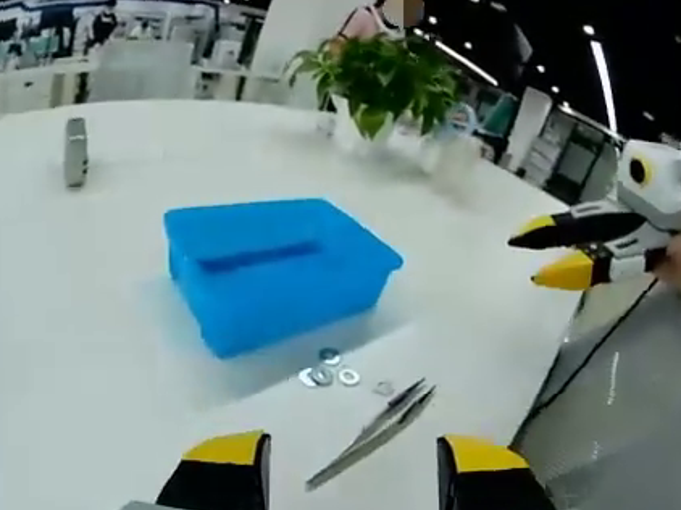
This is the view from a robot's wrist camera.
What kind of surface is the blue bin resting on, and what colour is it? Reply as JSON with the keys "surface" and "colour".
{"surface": "table", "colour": "white"}

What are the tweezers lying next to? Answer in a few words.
Some small metal washers

depth from camera for the surface at 141,391
I need it in inches. Tell me briefly.
Estimated at 6.6 in.

For this photo, is the blue container at 275,270 or the surface at 413,478 closer to the camera? Answer in a sentence.
The surface at 413,478 sits closer.

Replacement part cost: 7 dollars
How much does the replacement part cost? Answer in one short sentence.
The replacement part costs 7 dollars.

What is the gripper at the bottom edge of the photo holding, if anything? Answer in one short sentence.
The gripper isn't holding anything.

What distance is there between the blue container at 275,270 and the surface at 212,468? I need it in inches. Tell me briefly.
Just about 9.4 in.

